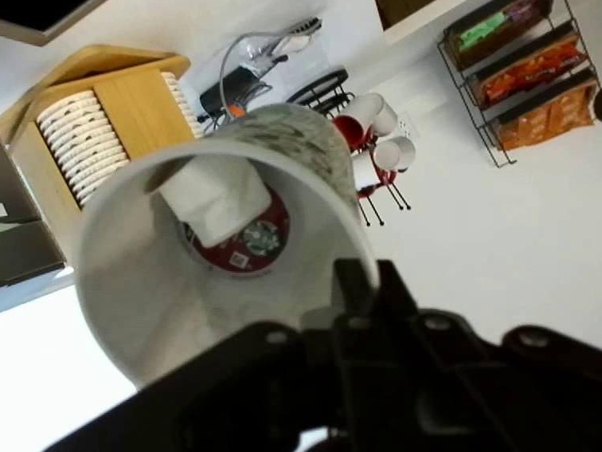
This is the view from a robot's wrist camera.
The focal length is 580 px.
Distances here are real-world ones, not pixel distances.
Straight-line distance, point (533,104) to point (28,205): 153.3 cm.
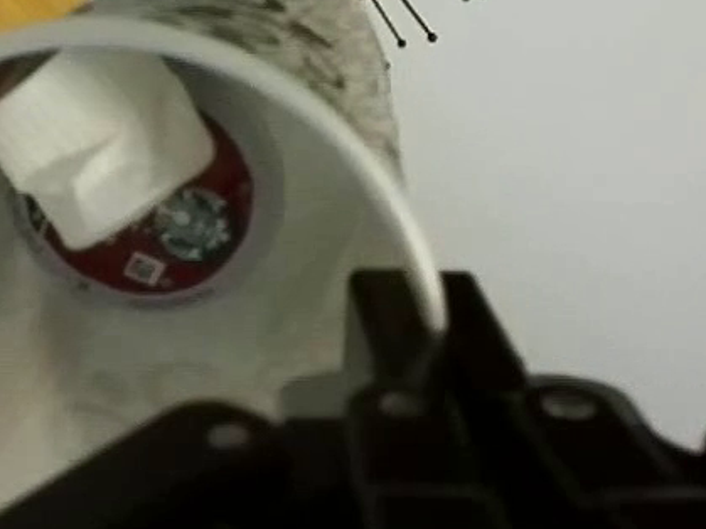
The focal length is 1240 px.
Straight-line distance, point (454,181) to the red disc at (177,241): 186.6 cm.
